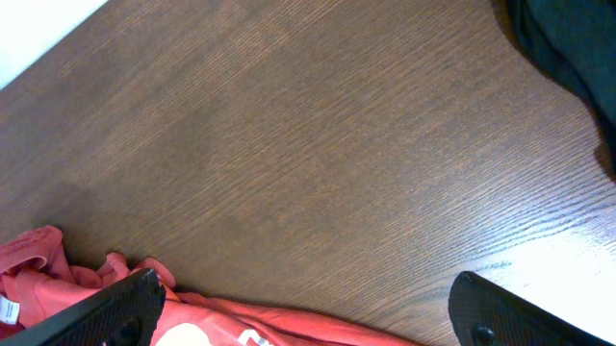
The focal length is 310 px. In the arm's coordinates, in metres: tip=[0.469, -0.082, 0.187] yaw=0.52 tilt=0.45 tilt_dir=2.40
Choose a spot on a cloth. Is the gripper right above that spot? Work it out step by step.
Cloth: at (43, 284)
Going straight down, the gripper lands at: (337, 210)
Offset right in the picture ≈ -0.268 m
Offset up in the picture ≈ -0.069 m
Picture right, in the arm's axes = (cos(yaw), sin(yaw)) = (cos(0.52), sin(0.52)) = (0.868, 0.497)
Picture up, in the arm's axes = (-sin(yaw), cos(yaw)) = (-0.497, 0.868)
Move = offset right * picture right + offset up * picture up = -0.268 * (0.868, 0.497) + (-0.069) * (-0.497, 0.868) = (-0.198, -0.193) m
Goal = tip + move = (0.469, -0.082) + (-0.198, -0.193) = (0.271, -0.275) m
Length of the move = sqrt((-0.198)^2 + (-0.193)^2) = 0.277 m
Lined up (within 0.02 m)? 0.277 >= 0.02, so no
